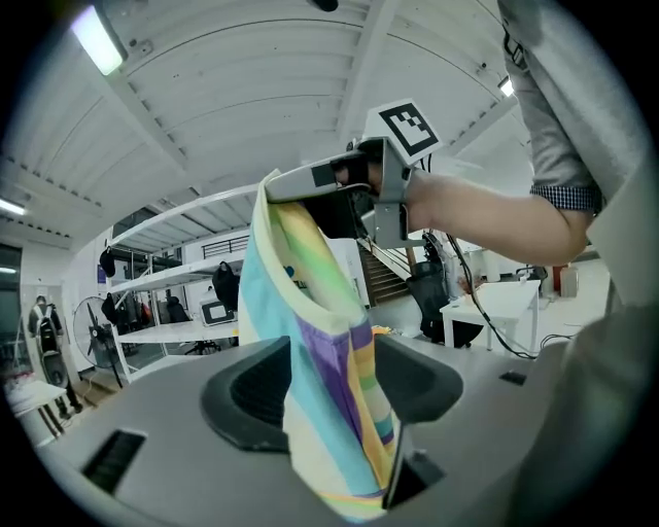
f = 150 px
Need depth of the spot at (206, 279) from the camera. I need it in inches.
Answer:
It's roughly 52.0 inches from the lens.
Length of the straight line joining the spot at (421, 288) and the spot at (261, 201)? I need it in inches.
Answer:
70.4 inches or so.
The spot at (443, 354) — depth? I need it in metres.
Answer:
0.065 metres.
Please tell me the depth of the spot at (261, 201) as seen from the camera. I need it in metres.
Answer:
It's roughly 0.146 metres from the lens.
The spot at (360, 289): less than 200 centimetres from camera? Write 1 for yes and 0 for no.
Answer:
0
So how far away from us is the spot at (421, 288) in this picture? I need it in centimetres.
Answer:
It's about 153.7 centimetres away.
